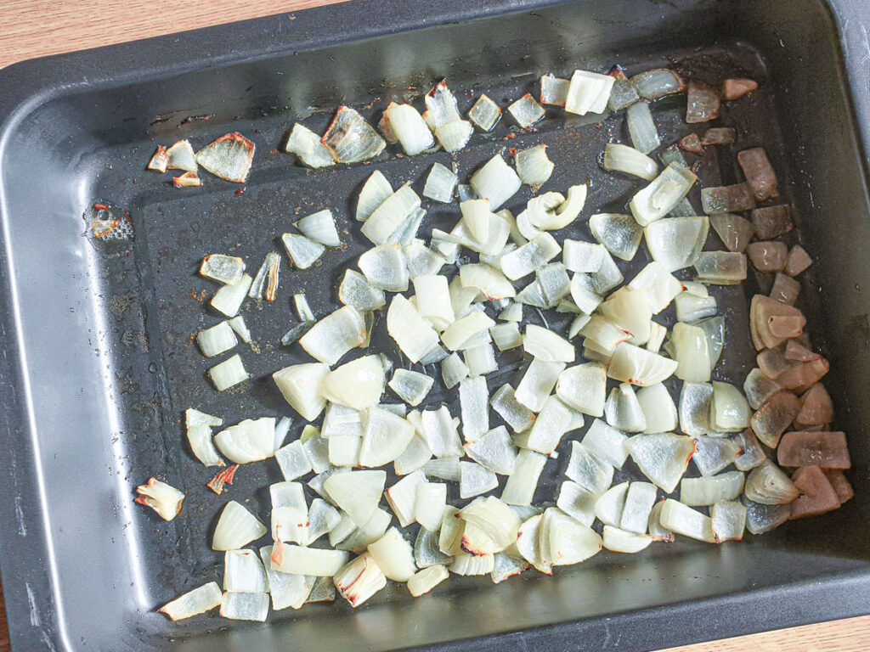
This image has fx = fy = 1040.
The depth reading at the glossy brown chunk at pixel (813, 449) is 44.8 centimetres.
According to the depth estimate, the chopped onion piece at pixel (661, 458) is 45.5 centimetres from the camera.
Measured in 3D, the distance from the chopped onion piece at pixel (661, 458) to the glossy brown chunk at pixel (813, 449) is 6.5 centimetres.
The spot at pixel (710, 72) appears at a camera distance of 47.5 centimetres.
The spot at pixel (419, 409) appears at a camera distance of 46.6 centimetres.
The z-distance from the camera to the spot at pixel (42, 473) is 42.0 centimetres.
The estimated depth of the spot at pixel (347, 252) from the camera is 47.1 centimetres.
